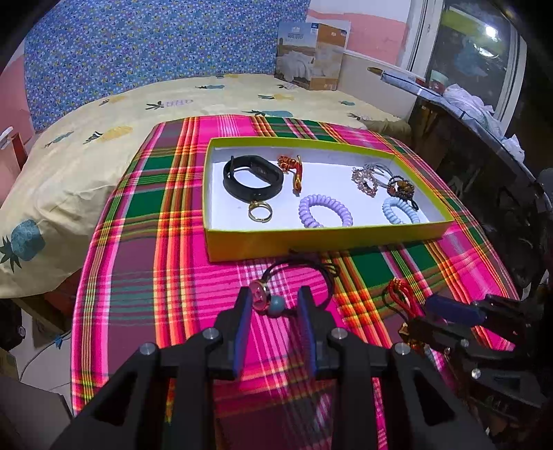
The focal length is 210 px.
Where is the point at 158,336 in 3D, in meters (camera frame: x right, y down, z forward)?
(-0.072, 0.062, 0.108)

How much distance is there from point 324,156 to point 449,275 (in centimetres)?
22.1

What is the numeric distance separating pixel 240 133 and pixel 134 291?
280 mm

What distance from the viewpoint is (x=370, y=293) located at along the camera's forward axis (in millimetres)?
154

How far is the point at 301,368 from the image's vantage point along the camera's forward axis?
112mm

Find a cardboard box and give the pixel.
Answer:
(312,55)

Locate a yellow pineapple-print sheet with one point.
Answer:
[85,146]

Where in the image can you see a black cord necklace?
[297,272]

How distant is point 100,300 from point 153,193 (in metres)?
0.121

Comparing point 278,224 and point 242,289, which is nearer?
point 242,289

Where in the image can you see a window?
(477, 52)

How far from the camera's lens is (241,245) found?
0.462 feet

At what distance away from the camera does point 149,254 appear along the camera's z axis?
14.5 centimetres

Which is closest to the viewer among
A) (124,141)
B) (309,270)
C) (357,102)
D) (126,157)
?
(309,270)

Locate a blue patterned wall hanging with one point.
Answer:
(155, 42)

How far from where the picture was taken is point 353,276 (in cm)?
16.3

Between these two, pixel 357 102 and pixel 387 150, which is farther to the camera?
pixel 357 102

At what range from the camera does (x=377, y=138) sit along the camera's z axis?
41.4 centimetres

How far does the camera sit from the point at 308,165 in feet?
0.862

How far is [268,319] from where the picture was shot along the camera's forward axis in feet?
0.429

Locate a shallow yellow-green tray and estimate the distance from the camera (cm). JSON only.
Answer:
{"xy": [311, 239], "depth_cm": 15.1}

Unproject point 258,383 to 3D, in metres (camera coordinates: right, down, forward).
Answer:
(-0.009, 0.085, 0.103)

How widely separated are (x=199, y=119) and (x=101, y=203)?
253mm
